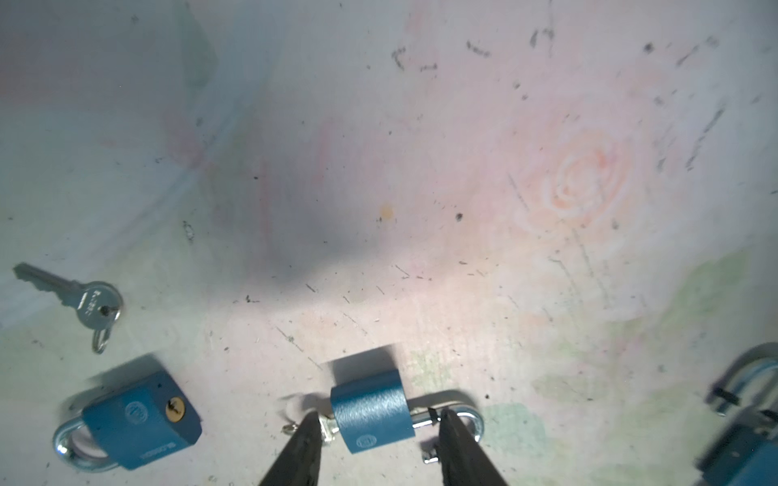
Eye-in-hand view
I want a half-size crop that excludes the small blue padlock at x=142, y=422. Which half do I discard, right or left?
left
Which direction, right or left, would the key at x=95, y=301 travel in this view if relocated farther from the gripper on the same side?
left
If the photo were rotated 90 degrees clockwise, which would be further right: the small blue padlock at x=142, y=422 or the key at x=95, y=301?
the key
